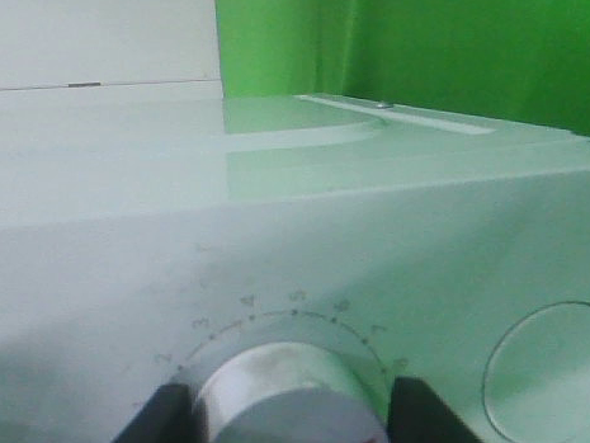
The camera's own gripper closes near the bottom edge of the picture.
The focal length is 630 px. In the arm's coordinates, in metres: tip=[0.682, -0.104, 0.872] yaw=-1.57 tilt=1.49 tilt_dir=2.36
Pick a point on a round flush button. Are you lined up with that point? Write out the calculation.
Round flush button: pixel (556, 375)
Spot straight below the gripper: (283, 434)
Gap right in the picture ≈ -0.007 m, ignoring height (the point only appears right of the landing spot because of the viewpoint)
Gap up in the picture ≈ -0.007 m, ignoring height (the point only appears above the landing spot because of the viewpoint)
Picture right, in the arm's axes = (cos(yaw), sin(yaw)) = (cos(-1.57), sin(-1.57)) = (0.001, -1.000)
Picture up, in the arm's axes = (-sin(yaw), cos(yaw)) = (1.000, 0.001)
Move = gap right × picture right + gap up × picture up = -0.007 × (0.001, -1.000) + (-0.007) × (1.000, 0.001) = (-0.007, 0.007) m
New position = tip + move = (0.682, -0.104) + (-0.007, 0.007) = (0.675, -0.097) m
Length of the move = √((-0.007)² + 0.007²) = 0.010 m
Lined up (within 0.02 m)? 0.010 < 0.02, so yes
